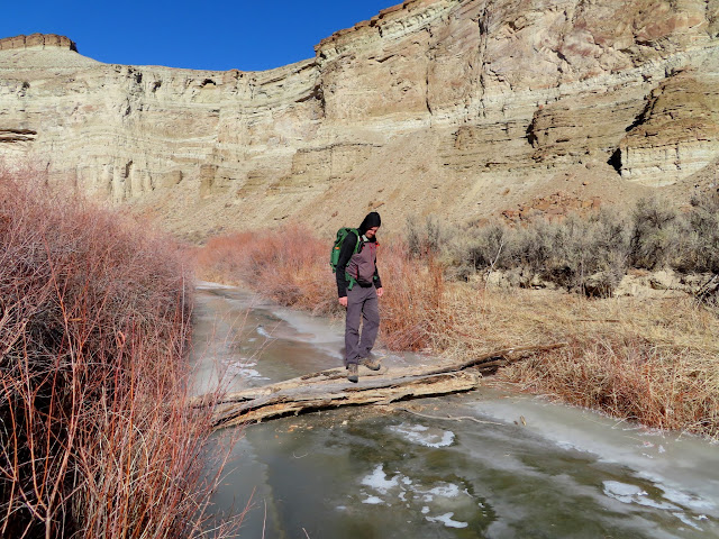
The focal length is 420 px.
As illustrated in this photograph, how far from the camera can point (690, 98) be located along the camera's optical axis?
57.0ft

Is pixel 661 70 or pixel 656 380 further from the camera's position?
pixel 661 70

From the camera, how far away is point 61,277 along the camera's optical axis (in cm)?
286

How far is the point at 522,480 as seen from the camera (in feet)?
8.56

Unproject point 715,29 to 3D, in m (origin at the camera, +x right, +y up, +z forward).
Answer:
(16.12, 10.88, 19.23)

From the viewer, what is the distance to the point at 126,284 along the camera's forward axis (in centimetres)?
381

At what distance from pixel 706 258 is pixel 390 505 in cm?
661

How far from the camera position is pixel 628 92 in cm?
2116

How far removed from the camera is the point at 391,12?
33.5 m

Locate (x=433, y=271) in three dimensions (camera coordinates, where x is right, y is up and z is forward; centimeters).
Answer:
(104, -2, 601)

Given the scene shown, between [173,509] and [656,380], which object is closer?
[173,509]

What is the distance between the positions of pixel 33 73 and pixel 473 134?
50055mm

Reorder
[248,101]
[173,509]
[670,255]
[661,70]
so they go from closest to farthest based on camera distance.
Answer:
1. [173,509]
2. [670,255]
3. [661,70]
4. [248,101]

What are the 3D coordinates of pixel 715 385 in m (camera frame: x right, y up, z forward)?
(2.62, -0.86, 3.13)

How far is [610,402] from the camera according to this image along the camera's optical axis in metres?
3.56

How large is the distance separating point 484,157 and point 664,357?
905 inches

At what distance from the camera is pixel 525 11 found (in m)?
25.2

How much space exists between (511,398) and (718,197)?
9.77 metres

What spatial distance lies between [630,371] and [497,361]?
144 cm

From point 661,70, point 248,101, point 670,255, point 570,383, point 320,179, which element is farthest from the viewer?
point 248,101

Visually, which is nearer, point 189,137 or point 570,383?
point 570,383

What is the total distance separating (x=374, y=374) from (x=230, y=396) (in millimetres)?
1446

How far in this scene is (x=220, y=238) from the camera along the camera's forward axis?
2041cm
